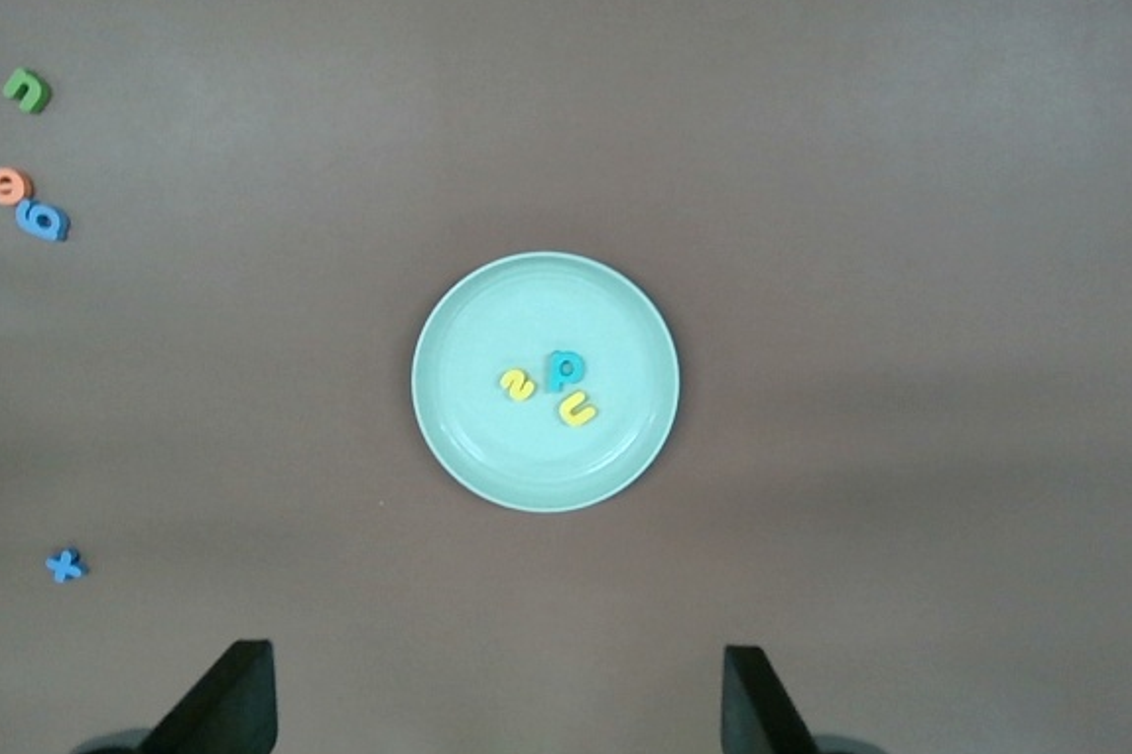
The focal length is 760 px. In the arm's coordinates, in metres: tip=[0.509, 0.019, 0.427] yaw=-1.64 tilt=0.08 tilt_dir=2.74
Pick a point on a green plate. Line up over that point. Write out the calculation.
Green plate: at (493, 463)
Going straight down, the gripper lands at: (551, 355)
Offset right in the picture ~ -0.047 m
Offset up in the picture ~ -0.085 m
Picture right, in the arm's axes = (cos(yaw), sin(yaw)) = (cos(-1.64), sin(-1.64)) = (-0.069, -0.998)
Picture up, in the arm's axes = (-sin(yaw), cos(yaw)) = (0.998, -0.069)
Move = offset right * picture right + offset up * picture up = -0.047 * (-0.069, -0.998) + (-0.085) * (0.998, -0.069) = (-0.082, 0.053) m
Target = tip + move = (0.509, 0.019) + (-0.082, 0.053) = (0.427, 0.072) m
Distance to move = sqrt((-0.082)**2 + 0.053**2) = 0.098 m
Lined up before the move (within 0.02 m)? 0.098 >= 0.02, so no
